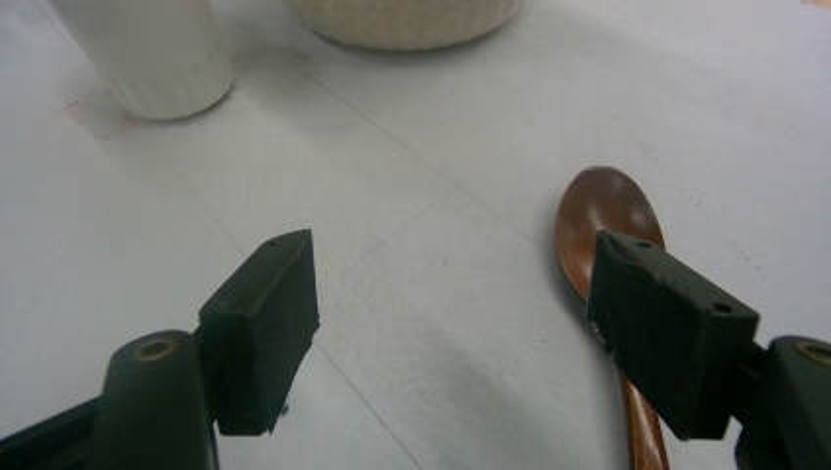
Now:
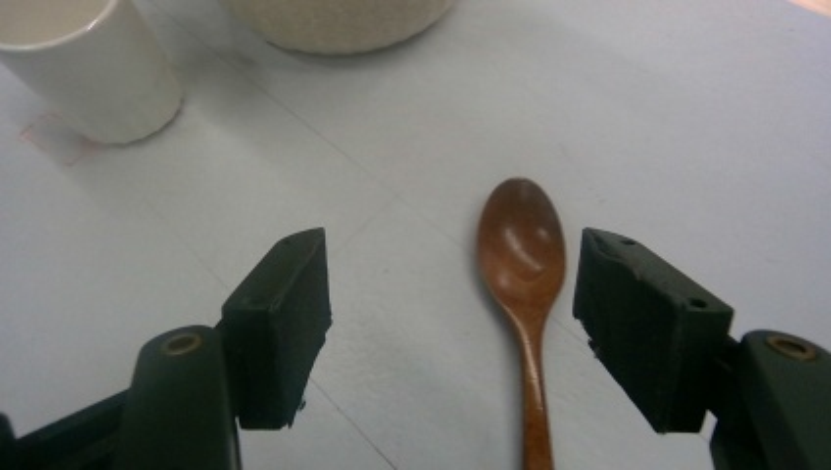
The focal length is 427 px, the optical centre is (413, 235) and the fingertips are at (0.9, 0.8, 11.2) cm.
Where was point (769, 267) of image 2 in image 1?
out of view
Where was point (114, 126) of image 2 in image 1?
[159, 97]
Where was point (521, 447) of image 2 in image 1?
out of view
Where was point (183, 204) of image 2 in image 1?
[219, 182]
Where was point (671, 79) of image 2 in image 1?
[759, 89]
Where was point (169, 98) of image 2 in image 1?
[219, 79]
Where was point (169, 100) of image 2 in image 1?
[219, 81]
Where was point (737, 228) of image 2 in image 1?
out of view
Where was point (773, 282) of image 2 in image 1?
out of view
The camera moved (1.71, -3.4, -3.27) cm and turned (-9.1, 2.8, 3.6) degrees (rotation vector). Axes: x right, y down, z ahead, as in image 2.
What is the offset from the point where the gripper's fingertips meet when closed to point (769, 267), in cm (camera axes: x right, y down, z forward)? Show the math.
Match in image 1: out of view, so can't triangulate
Estimated depth ~ 20.7 cm
Right of the camera ~ 17.4 cm
Down from the camera ~ 1.5 cm
Offset = (right, down, depth) - fingertips = (17.4, 1.5, 20.7) - (0.9, 0.8, 11.2) = (16.5, 0.7, 9.5) cm
Would the fingertips close on that exact spot? no
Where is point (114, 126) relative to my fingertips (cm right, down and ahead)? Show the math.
Match in image 1: (159, 97)
Lens distortion: small
Without the rotation = (159, 97) rotated by (9.1, -2.8, -3.6) degrees = (100, 30)
Shift in y = 30 - 126 = -96 px
Pixels from centre = 30 - 235 = -205 px
Depth = (focal length * move down - pixels from centre * move ahead) / shift = (427 * (-3.4) - (-205) * (-3.27)) / (-96) = (-1451.8 - 670.35) / (-96) = -2122.15 / (-96) = 22.1 cm
Right of the camera ~ -15.7 cm
Down from the camera ~ -5.8 cm
Offset = (right, down, depth) - fingertips = (-15.7, -5.8, 22.1) - (0.9, 0.8, 11.2) = (-16.6, -6.6, 10.9) cm
Would the fingertips close on that exact spot? no
